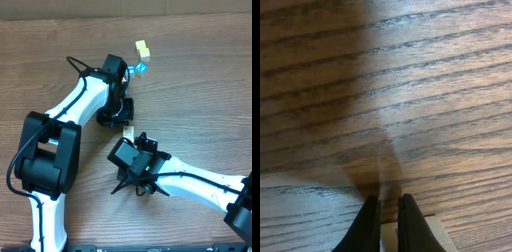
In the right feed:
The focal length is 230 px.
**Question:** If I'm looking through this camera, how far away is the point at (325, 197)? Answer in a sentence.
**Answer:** It's 92 mm away.

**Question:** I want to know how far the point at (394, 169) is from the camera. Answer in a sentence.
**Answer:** The camera is 94 mm from the point at (394, 169).

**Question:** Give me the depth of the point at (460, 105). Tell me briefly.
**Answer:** Maybe 88 mm.

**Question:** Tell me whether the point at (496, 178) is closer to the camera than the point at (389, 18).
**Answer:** no

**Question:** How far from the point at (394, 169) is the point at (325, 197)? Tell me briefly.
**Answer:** approx 30 mm

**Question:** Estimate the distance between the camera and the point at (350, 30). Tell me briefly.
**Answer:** Around 67 mm.

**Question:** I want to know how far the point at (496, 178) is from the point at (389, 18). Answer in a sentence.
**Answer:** I'd say 91 mm.

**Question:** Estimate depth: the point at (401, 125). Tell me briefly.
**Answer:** 86 mm from the camera.

